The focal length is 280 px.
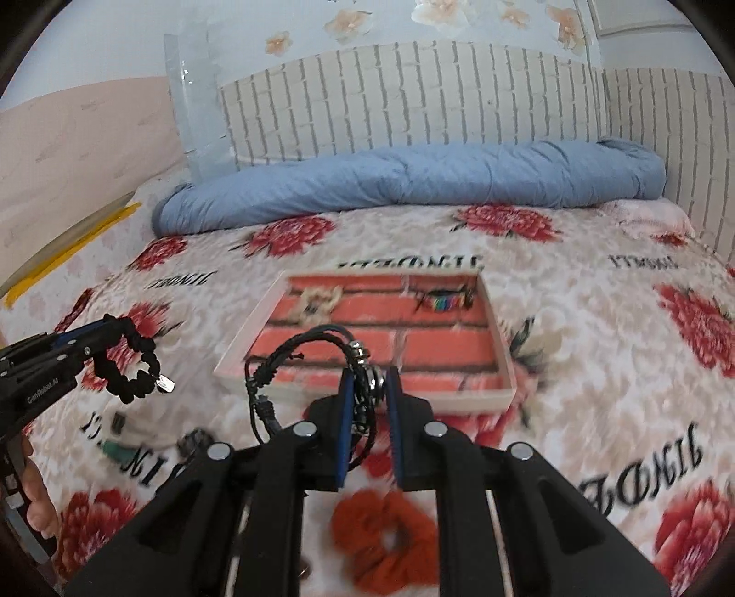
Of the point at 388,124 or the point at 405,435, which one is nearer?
the point at 405,435

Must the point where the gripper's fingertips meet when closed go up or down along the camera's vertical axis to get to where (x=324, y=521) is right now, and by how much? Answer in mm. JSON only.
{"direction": "down", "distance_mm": 150}

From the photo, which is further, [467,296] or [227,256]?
[227,256]

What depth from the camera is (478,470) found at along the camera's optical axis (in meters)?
0.06

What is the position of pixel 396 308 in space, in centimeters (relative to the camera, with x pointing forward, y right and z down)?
(41.0, 4.0, 1.0)

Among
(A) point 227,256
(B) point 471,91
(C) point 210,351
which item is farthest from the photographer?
(B) point 471,91

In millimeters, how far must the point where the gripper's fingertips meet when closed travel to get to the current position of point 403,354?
210

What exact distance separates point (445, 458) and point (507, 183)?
829 mm

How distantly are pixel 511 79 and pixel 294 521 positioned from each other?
138.7 centimetres

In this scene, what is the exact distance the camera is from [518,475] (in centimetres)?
5.3

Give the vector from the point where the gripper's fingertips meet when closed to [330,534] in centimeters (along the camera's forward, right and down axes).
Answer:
(4.4, -3.3, 15.7)

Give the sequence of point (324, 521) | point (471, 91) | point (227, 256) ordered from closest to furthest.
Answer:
point (324, 521)
point (227, 256)
point (471, 91)

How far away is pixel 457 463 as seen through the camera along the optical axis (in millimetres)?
61

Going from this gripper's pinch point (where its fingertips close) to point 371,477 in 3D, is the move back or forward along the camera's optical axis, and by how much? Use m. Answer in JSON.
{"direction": "forward", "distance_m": 0.088}

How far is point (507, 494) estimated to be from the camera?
0.05 metres

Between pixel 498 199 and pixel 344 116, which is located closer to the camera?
pixel 498 199

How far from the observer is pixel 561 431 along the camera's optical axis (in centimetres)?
21.6

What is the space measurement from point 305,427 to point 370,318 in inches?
12.67

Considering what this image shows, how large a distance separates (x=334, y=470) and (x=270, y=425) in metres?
0.07

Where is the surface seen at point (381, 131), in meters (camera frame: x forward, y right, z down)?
(1.033, 0.057, -0.713)

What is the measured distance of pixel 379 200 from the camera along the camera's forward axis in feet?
2.60

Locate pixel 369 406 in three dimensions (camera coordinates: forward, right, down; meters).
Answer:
(0.113, 0.000, 0.044)

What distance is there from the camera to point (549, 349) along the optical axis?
30.4 centimetres

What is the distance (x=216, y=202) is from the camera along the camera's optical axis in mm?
842

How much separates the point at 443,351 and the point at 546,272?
265mm

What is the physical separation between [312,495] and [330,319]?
0.24m

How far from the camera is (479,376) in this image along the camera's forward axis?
11.46 inches
